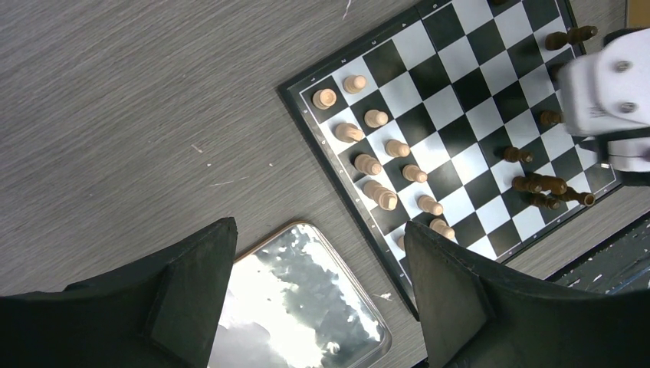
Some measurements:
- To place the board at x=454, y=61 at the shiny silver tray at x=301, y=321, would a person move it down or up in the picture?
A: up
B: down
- B: down
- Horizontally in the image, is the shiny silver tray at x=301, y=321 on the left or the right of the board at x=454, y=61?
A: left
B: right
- A: left
